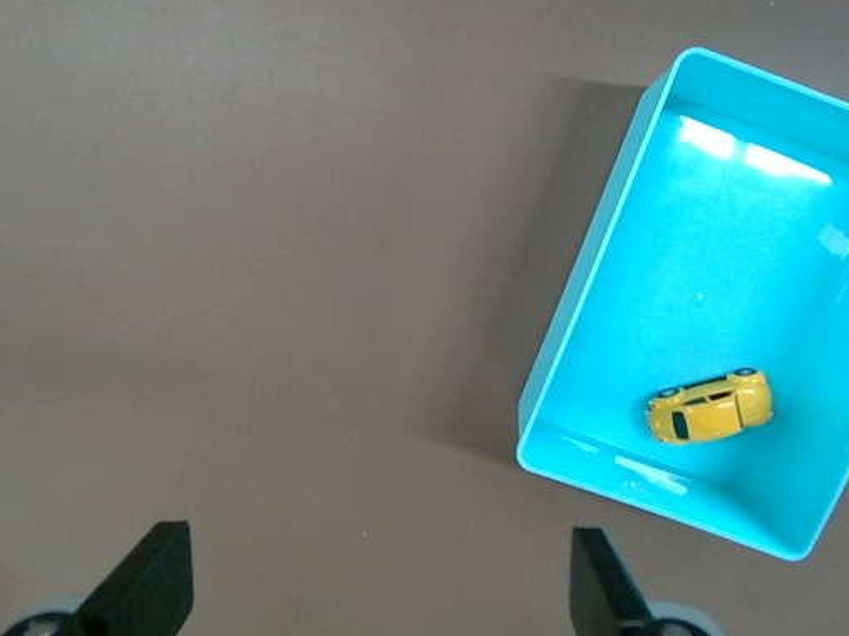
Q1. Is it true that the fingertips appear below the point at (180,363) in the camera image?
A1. Yes

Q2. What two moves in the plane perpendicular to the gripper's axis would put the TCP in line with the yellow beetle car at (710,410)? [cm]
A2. Right 24.9 centimeters, down 7.1 centimeters

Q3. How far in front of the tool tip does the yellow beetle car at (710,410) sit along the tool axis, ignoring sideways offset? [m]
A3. Around 0.366 meters

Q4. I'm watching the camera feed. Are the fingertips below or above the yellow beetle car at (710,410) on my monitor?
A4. Below

